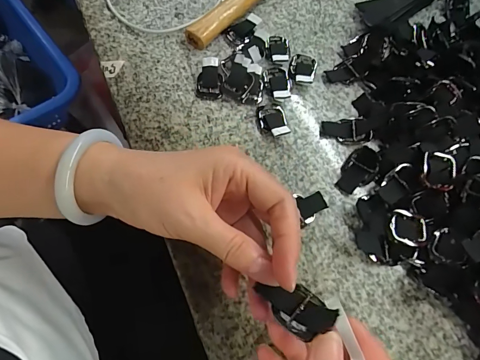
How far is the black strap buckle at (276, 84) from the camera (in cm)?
33.0
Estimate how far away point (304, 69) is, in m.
0.337
